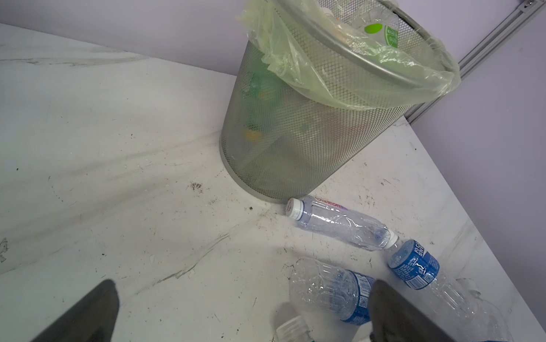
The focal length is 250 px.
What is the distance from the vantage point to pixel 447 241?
61.1 cm

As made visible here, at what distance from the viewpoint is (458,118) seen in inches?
31.69

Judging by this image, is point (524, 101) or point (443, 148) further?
point (443, 148)

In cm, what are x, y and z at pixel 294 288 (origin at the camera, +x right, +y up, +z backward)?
(2.9, -16.3, -39.3)

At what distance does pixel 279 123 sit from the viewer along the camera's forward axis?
0.323 meters

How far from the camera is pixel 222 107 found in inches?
20.98

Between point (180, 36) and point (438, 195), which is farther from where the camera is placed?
point (438, 195)

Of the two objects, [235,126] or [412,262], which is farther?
[412,262]

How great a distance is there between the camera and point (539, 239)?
0.653 m

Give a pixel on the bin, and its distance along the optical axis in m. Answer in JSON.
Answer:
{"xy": [300, 149], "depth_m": 0.341}

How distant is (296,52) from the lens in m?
0.240

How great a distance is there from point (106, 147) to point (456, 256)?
72.7cm

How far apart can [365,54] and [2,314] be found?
0.429 m

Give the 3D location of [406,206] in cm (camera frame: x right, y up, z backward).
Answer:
(30.2, -7.3, -61.8)

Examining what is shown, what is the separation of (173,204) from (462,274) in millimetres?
594

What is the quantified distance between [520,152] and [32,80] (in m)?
1.064

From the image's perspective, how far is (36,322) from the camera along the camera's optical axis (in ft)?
0.807

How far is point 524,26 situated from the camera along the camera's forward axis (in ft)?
2.228

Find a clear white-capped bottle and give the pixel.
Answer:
(339,220)
